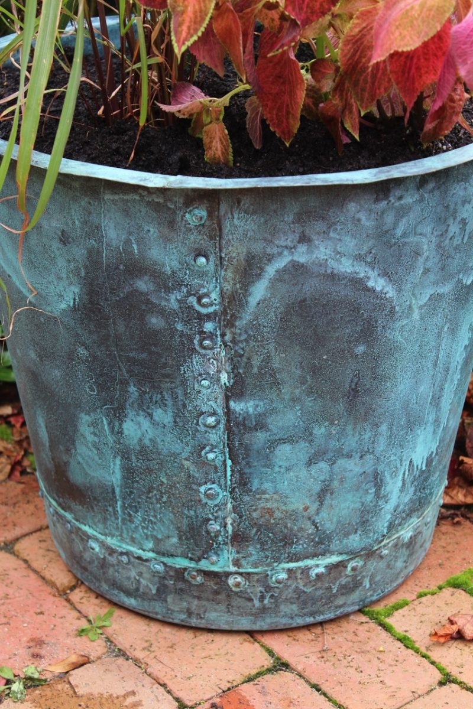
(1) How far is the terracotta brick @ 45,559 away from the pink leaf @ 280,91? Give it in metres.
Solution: 0.76 metres
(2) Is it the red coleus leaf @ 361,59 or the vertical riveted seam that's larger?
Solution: the vertical riveted seam
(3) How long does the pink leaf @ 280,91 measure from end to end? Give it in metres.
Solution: 0.12 metres
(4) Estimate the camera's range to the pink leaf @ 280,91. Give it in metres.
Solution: 1.30 metres
